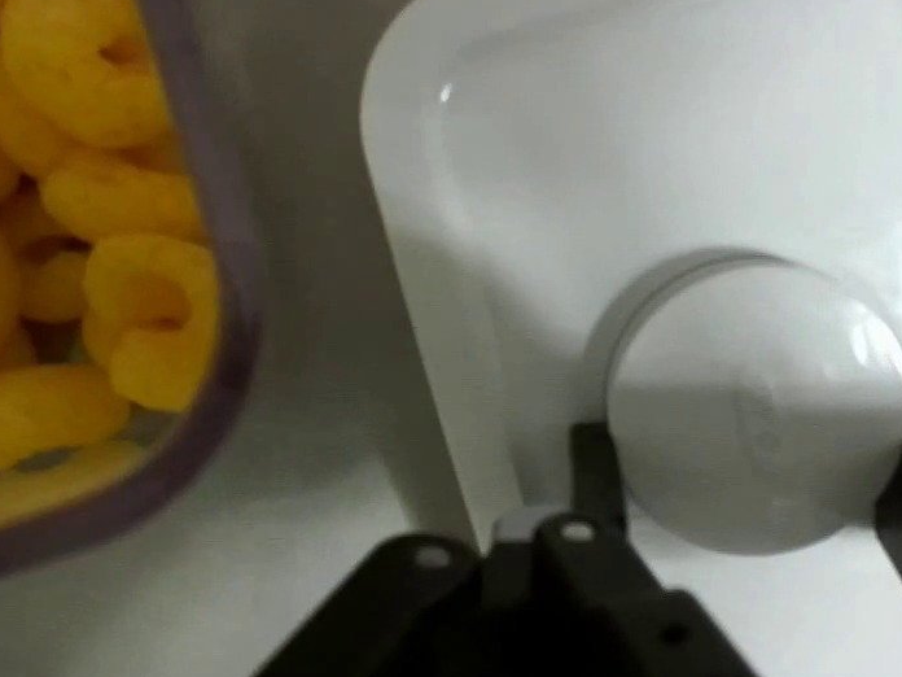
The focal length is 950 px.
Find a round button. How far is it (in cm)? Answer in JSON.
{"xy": [761, 396], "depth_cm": 15.7}
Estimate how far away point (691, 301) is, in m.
0.15
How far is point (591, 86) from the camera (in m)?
0.15
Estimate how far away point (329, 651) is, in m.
0.10
